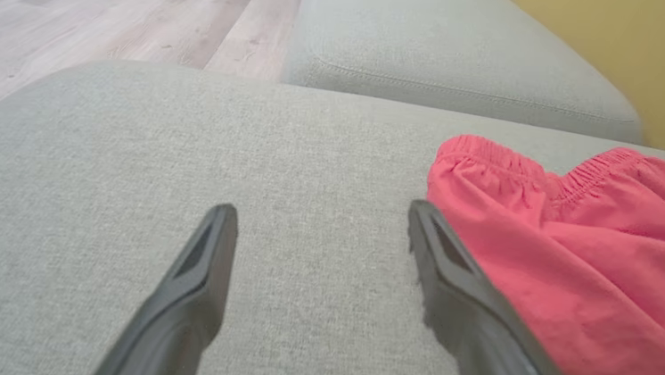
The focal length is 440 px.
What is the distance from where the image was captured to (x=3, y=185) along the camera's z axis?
25.4 cm

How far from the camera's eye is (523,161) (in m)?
0.24

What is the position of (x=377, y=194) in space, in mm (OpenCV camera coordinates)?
(30, 4, 295)

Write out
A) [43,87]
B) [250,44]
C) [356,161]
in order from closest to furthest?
1. [356,161]
2. [43,87]
3. [250,44]

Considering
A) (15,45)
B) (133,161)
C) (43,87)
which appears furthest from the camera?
(15,45)

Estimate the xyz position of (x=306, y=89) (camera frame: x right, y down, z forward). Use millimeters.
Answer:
(-27, -100, 443)

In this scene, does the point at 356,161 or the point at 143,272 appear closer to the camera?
the point at 143,272

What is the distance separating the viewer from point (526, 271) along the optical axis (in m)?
0.20

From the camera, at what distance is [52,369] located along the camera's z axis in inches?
6.85

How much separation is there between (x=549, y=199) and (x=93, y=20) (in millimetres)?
1597

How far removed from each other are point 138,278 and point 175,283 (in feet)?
0.49

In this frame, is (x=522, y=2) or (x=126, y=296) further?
(x=522, y=2)

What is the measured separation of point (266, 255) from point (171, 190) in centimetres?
7.9

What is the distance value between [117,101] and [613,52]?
2.842ft

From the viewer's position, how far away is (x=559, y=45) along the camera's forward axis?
2.749 ft

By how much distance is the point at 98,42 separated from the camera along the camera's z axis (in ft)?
4.21

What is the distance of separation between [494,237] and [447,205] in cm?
2.7

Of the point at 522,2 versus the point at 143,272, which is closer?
the point at 143,272

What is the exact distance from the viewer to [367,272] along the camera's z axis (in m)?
0.24

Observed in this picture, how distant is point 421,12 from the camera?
2.484 ft

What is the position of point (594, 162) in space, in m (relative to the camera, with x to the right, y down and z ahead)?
(0.164, -0.016, 0.275)

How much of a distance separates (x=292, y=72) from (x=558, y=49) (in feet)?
1.65

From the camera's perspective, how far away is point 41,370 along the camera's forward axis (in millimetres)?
173
